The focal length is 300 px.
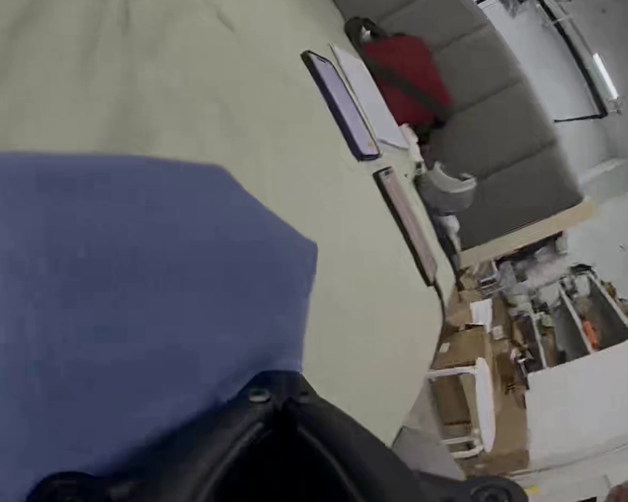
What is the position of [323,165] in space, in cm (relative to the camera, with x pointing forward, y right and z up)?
(26.2, 0.9, 7.5)

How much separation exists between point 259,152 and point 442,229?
468 millimetres

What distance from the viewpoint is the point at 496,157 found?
623mm

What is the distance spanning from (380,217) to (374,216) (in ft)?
0.053

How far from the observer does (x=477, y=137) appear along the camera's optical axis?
0.632 meters

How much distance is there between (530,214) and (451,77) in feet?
1.235

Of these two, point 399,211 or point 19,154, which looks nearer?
point 19,154

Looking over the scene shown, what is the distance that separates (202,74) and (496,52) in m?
0.732

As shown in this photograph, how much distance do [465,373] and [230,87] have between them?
35.98 inches

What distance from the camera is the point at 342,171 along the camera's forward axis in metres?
0.292

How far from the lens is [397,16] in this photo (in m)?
0.625

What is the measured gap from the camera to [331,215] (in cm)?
24.3

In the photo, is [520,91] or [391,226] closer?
[391,226]

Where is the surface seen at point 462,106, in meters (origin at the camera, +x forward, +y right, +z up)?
(0.626, 0.364, 0.341)

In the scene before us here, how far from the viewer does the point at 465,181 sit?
0.494 m

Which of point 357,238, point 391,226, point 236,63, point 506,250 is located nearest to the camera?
point 236,63

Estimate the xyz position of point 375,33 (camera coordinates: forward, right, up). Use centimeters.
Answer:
(60.9, 16.4, 52.5)

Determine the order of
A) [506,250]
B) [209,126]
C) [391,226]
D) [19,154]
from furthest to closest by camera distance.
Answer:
[506,250] > [391,226] > [209,126] > [19,154]

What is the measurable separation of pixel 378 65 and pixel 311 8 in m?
0.190

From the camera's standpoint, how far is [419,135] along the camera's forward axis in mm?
649

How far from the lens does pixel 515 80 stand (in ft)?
1.784

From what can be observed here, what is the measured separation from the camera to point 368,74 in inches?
22.22

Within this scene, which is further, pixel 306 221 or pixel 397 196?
pixel 397 196
